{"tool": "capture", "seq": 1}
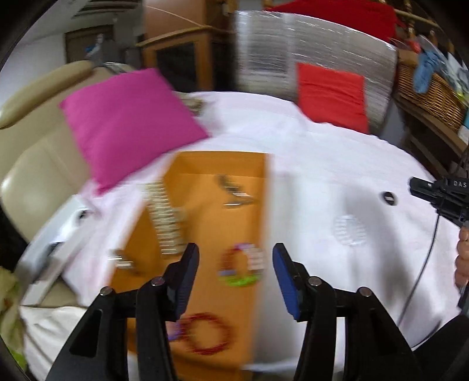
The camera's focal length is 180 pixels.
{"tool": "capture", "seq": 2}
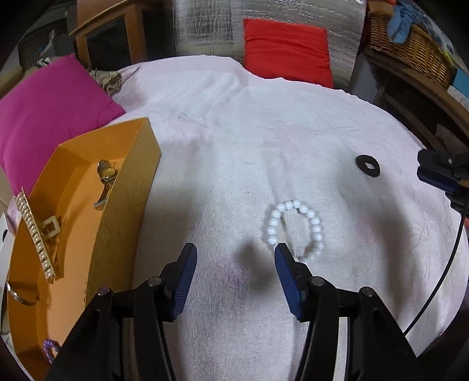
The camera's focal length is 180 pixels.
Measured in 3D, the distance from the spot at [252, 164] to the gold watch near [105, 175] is 20 cm.
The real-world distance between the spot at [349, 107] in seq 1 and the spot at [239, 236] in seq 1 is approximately 88 cm.
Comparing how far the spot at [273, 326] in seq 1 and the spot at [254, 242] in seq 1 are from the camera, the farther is the spot at [254, 242] in seq 1.
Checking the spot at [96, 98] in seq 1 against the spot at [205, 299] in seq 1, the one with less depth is the spot at [205, 299] in seq 1.
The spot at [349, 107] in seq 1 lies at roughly 69 cm from the camera.
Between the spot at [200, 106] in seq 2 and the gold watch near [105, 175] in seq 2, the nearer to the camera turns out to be the gold watch near [105, 175] in seq 2.
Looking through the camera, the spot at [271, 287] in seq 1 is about 23 cm away.
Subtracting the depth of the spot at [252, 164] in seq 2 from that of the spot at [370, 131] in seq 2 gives 8 cm.
